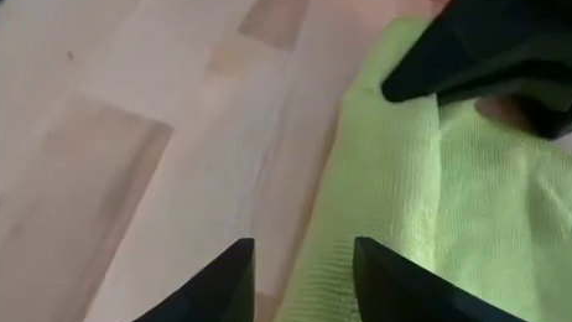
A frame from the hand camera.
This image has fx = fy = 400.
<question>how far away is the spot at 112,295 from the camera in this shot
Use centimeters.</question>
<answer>Around 12.7cm</answer>
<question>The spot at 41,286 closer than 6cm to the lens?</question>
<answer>No</answer>
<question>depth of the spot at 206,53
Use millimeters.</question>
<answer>Around 194mm</answer>
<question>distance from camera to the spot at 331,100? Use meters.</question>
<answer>Around 0.202m</answer>
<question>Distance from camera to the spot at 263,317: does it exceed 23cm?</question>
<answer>No</answer>
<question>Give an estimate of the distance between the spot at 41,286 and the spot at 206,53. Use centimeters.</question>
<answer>Around 12.3cm</answer>
